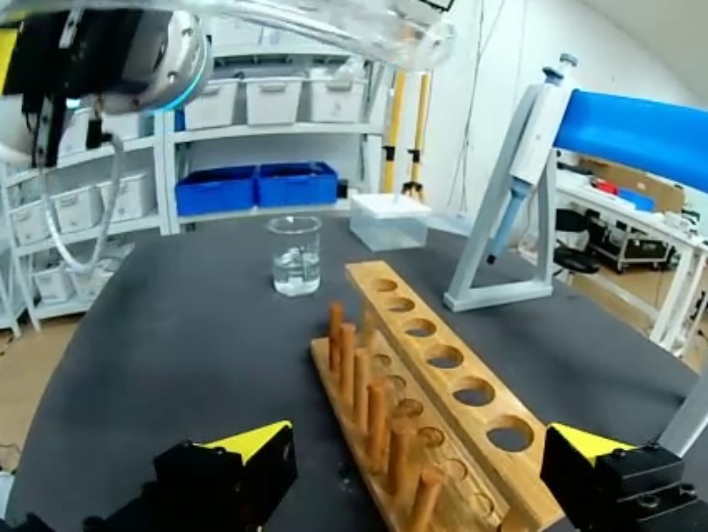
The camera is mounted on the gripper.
<question>How far does point <532, 234> lie from the point of view of this shot? In feet, please.</question>
<answer>8.8</answer>
<question>Tell me if point <277, 154> is farther away than point <468, 174>.</question>
<answer>no</answer>
<question>farther from camera: point <225, 242> or point <482, 75>?</question>
<answer>point <482, 75></answer>
<question>If I'm looking through this camera, how far away is point <655, 99>? In feet, please.</question>
<answer>9.0</answer>
<question>Give the 3D distance separating point <482, 75> and point <272, 142>. In feet, please.</question>
<answer>5.3</answer>
<question>does point <272, 142> exceed 20 feet in distance from the camera</question>
<answer>no</answer>
